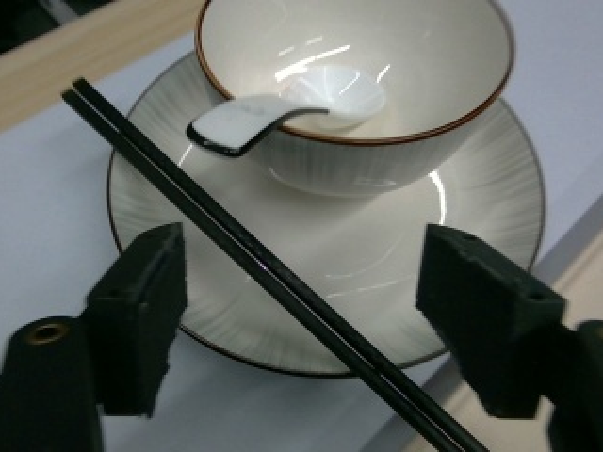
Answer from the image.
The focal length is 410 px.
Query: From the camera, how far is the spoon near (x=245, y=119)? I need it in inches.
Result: 4.3 in
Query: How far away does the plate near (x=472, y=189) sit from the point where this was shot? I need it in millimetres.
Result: 192 mm
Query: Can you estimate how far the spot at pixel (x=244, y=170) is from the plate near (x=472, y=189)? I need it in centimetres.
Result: 10.6 cm
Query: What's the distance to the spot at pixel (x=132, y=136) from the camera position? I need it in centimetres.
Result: 17.0 cm
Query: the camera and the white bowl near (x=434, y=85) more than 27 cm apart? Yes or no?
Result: no
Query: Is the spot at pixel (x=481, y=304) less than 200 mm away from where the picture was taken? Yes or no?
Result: yes
